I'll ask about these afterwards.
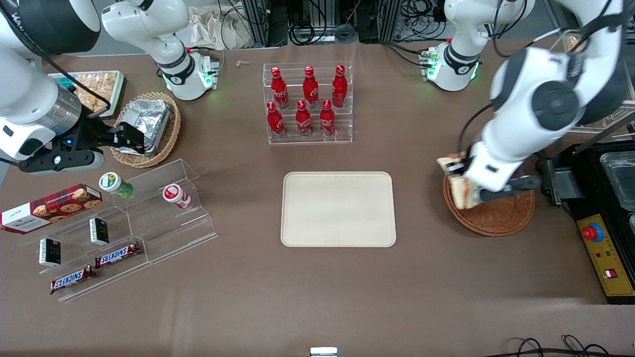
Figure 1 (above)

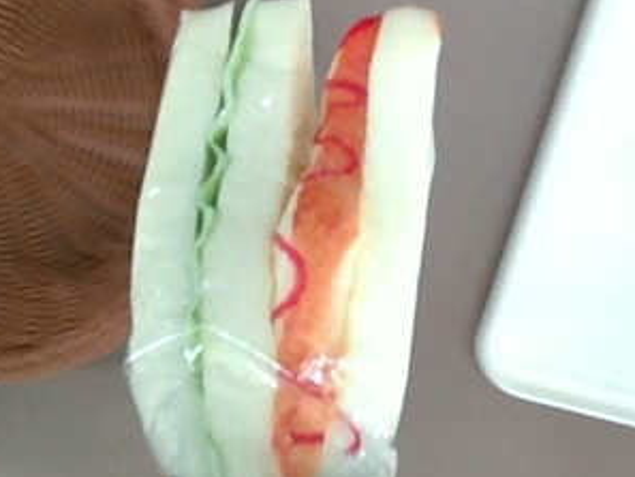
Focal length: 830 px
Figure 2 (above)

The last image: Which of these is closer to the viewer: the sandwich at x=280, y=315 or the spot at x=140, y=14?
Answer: Should be the sandwich at x=280, y=315.
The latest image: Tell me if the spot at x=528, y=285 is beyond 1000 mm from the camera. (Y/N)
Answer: N.
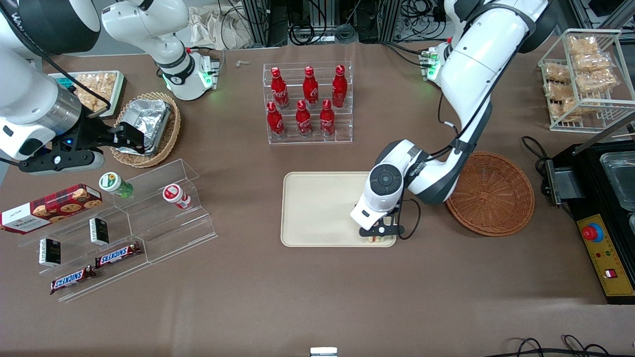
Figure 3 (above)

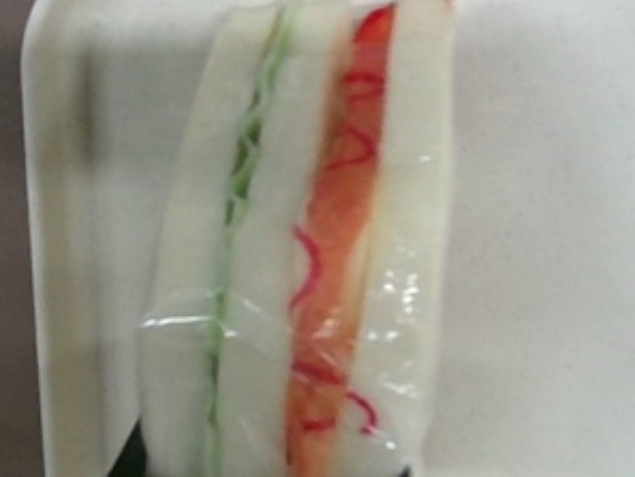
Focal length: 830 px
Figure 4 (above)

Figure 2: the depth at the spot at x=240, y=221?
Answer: About 123 mm from the camera.
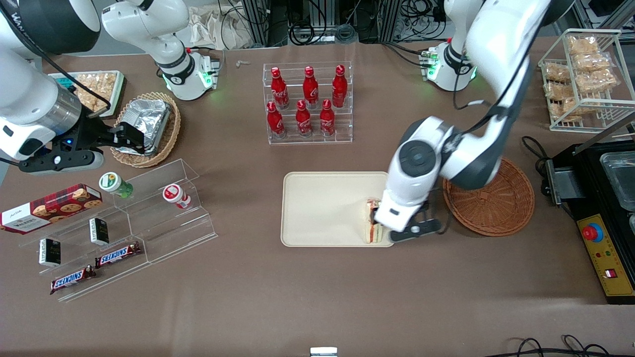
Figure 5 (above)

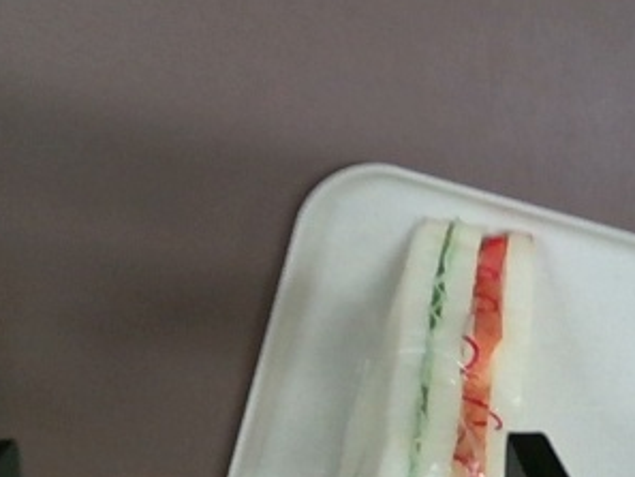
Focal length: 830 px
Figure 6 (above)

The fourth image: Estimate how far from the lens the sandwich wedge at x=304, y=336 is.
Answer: 120 mm from the camera.
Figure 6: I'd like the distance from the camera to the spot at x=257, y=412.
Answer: Depth: 369 mm.
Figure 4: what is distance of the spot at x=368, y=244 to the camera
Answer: About 127 mm.
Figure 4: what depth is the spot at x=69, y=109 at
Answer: Depth: 200 mm.
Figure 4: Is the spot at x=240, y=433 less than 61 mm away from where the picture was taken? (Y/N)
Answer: N.
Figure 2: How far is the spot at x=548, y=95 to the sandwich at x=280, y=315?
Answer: Roughly 351 mm in a straight line.
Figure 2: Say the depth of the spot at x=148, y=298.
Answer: Roughly 124 mm.
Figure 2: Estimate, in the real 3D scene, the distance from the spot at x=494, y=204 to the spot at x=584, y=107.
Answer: They're about 72 mm apart.
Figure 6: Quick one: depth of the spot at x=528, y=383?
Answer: It's roughly 356 mm from the lens.
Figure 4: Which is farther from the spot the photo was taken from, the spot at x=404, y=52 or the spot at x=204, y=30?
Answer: The spot at x=204, y=30 is the farther one.
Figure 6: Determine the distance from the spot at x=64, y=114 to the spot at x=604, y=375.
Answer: About 256 mm apart.
